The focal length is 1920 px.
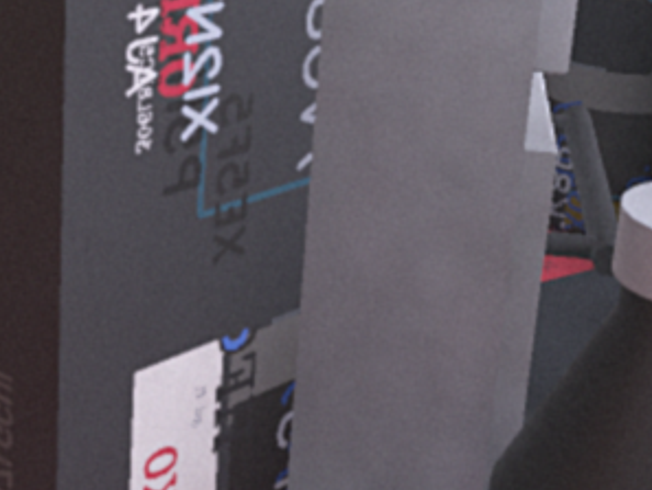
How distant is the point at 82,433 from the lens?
31.4 centimetres

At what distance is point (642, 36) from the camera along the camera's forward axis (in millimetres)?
811

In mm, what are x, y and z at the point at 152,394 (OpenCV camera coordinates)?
(-29, 25, 324)

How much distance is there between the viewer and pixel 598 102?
0.824 meters

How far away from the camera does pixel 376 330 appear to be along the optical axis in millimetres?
511

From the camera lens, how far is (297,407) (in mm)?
521

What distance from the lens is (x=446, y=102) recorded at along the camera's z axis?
1.594 feet

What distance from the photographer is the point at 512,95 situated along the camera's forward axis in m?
0.484

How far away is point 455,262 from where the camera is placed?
50.3cm

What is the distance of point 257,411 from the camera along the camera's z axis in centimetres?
34.8
